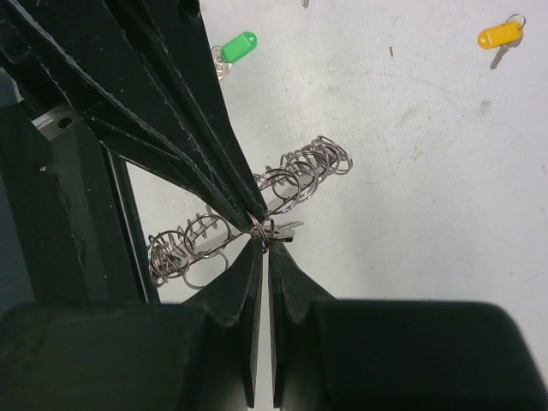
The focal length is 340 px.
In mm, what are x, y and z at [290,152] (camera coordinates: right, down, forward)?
(22, -61, 403)

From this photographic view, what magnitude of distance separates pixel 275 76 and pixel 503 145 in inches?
11.25

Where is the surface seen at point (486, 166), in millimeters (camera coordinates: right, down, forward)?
(258, -45, 402)

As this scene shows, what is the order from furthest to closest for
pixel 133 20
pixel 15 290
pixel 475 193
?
pixel 15 290 → pixel 475 193 → pixel 133 20

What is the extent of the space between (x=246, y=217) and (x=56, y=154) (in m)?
0.389

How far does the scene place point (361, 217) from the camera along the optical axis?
41.0cm

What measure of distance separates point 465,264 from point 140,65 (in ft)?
1.405

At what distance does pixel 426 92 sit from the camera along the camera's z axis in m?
0.400

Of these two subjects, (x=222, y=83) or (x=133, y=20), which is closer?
(x=133, y=20)

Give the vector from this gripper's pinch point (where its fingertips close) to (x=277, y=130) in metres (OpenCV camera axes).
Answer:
(0.010, -0.108, 0.260)

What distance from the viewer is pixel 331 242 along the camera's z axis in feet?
1.355

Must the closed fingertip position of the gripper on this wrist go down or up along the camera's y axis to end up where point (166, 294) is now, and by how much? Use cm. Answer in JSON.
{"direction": "down", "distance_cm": 9.6}

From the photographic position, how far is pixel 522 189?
0.401 meters

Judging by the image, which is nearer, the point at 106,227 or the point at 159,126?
the point at 159,126

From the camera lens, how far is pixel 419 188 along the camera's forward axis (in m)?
0.406

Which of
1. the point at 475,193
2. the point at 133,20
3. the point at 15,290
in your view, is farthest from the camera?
the point at 15,290

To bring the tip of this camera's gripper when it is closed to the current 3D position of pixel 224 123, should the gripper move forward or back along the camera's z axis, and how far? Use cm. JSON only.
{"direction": "back", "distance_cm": 2.7}

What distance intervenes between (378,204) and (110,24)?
364mm

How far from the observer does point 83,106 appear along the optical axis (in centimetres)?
12.8

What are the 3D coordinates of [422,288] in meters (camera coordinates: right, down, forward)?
(0.185, 0.103, 0.412)

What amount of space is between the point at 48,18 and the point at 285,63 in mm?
350

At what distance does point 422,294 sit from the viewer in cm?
41.2

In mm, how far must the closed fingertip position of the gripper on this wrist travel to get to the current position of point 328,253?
277

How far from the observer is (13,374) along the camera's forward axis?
0.095 ft

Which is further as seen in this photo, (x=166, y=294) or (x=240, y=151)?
(x=166, y=294)

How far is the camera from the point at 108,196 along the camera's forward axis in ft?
1.381
